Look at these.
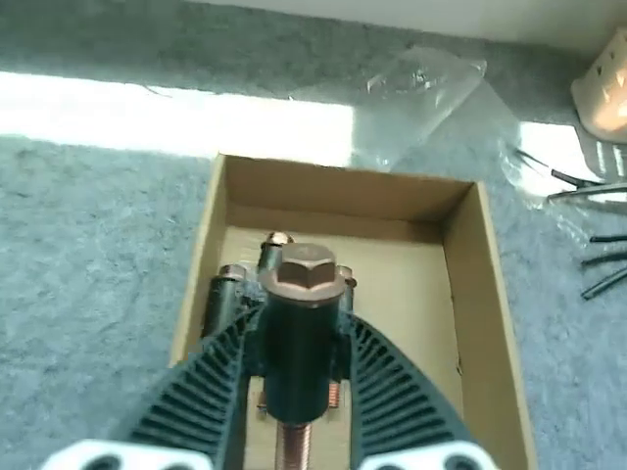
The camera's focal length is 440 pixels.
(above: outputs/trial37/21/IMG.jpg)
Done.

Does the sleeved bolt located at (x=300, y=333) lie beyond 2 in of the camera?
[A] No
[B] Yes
B
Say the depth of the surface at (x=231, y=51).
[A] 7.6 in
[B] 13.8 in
B
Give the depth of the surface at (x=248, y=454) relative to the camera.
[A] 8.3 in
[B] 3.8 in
A
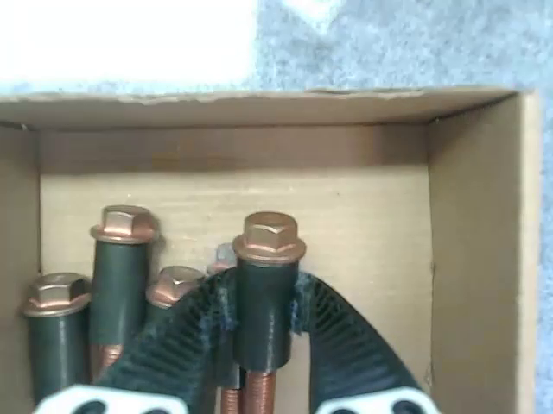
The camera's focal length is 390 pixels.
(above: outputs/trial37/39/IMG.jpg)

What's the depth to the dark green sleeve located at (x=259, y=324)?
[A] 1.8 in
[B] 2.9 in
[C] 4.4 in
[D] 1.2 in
C
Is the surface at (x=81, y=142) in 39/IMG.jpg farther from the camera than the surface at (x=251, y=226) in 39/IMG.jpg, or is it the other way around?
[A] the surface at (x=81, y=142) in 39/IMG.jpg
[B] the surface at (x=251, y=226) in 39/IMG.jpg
A
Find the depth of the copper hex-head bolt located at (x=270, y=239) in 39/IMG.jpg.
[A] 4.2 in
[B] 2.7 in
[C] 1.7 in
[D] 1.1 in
A
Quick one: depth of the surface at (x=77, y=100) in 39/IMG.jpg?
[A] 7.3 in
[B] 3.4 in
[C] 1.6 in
B
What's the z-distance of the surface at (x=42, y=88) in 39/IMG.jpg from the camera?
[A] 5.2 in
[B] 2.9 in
A
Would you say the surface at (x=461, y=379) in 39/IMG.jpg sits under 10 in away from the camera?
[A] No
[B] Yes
B
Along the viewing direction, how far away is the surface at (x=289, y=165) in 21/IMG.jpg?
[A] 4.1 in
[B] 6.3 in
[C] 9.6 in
C
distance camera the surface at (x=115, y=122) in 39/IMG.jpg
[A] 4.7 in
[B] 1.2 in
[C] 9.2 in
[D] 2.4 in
A
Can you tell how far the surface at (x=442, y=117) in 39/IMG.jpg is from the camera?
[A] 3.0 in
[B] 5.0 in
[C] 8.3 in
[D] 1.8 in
B
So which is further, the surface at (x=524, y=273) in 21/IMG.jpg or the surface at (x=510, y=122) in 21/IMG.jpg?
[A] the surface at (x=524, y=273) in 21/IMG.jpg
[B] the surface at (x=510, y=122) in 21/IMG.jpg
B
